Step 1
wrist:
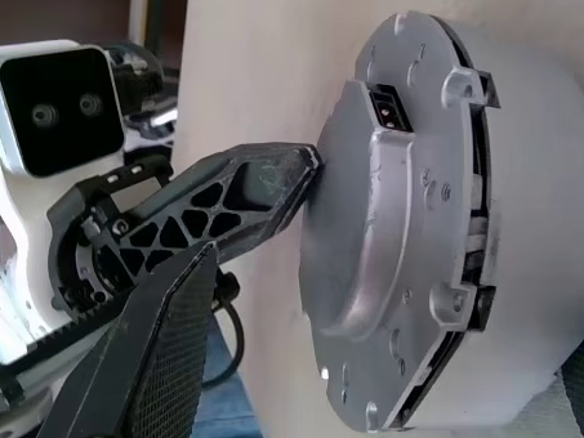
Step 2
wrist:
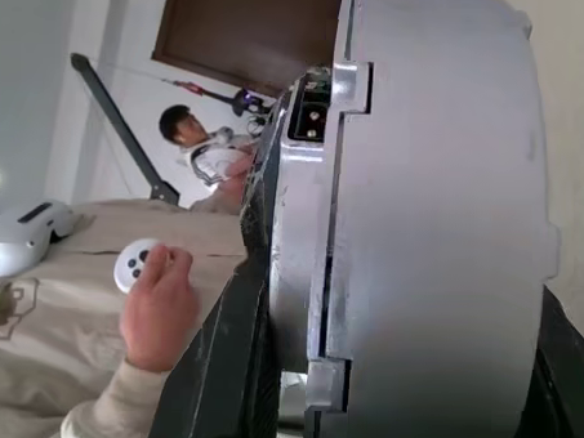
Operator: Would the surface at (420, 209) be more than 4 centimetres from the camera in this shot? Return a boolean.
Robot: True
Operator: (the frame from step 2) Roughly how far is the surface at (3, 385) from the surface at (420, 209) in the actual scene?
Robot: 60.4 centimetres.
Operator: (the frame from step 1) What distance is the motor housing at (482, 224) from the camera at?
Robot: 6.7 centimetres.
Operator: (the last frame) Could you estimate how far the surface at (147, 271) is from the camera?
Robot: 53.8 centimetres.
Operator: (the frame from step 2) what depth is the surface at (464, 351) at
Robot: 6.2 centimetres.
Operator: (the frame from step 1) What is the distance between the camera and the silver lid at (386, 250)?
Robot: 8.9 centimetres.
